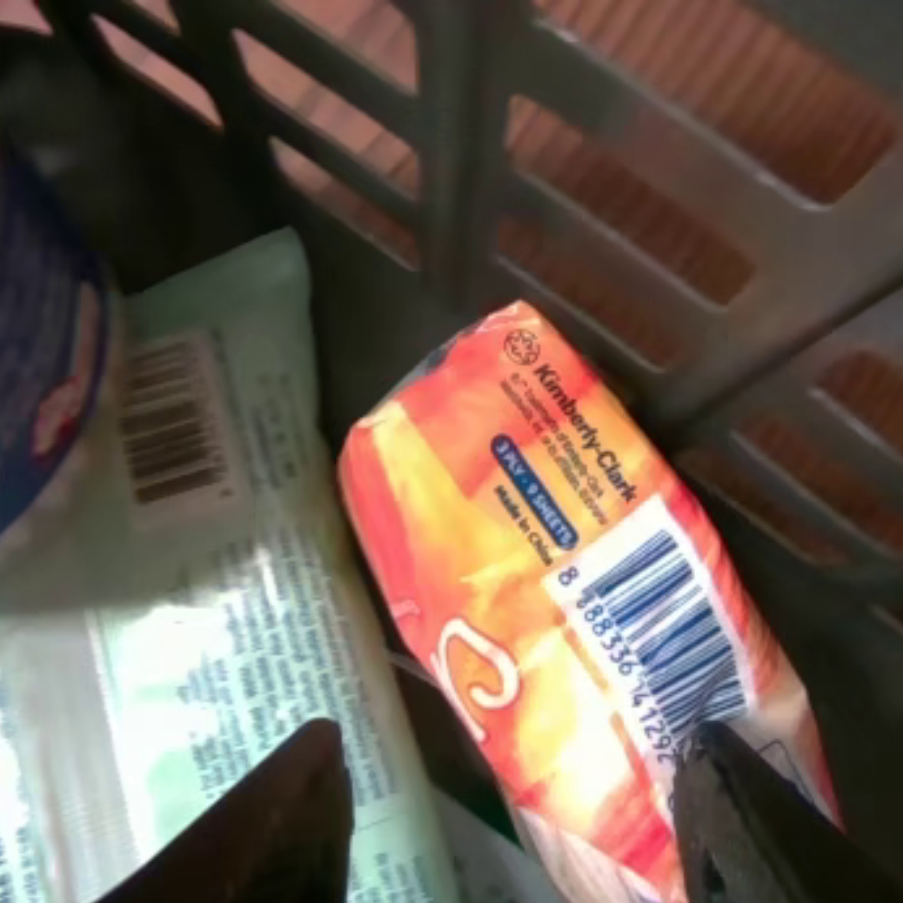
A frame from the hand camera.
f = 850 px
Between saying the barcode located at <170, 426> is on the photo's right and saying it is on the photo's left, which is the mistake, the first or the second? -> the first
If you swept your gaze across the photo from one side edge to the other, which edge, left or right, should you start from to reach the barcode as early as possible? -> left
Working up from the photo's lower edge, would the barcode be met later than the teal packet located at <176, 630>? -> yes
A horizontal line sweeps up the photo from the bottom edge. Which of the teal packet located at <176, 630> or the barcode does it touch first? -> the teal packet
